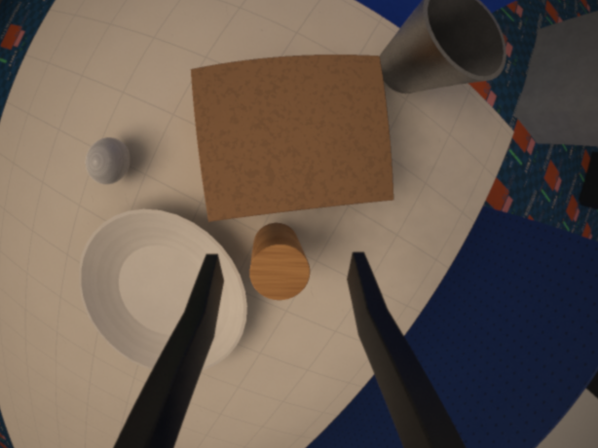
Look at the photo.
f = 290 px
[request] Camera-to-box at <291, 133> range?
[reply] ~18.3 cm
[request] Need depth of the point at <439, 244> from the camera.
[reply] ~26.9 cm
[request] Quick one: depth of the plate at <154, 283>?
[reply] ~23.8 cm
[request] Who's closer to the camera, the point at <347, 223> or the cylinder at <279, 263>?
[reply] the cylinder at <279, 263>
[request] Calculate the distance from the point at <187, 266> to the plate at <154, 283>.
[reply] ~4.0 cm
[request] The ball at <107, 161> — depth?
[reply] ~18.0 cm
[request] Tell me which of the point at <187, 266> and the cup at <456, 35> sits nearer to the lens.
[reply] the cup at <456, 35>
